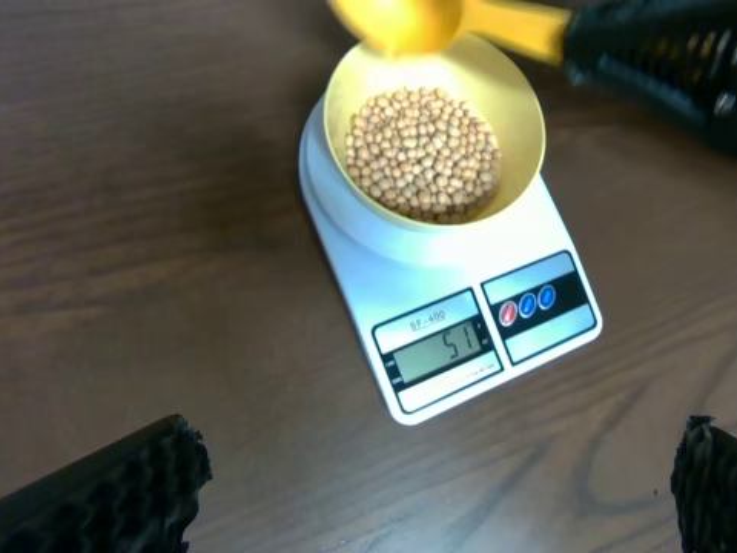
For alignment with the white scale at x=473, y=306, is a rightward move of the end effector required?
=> Yes.
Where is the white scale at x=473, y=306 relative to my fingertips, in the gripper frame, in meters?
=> Move 0.018 m right, 0.079 m down and 0.197 m forward.
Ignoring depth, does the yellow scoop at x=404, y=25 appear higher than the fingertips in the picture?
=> Yes.
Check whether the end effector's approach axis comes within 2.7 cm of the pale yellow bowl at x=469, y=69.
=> No.
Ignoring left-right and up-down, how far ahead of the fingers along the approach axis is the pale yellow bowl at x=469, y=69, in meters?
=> About 0.249 m.
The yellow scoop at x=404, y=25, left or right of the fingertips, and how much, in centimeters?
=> Roughly 1.8 cm left.
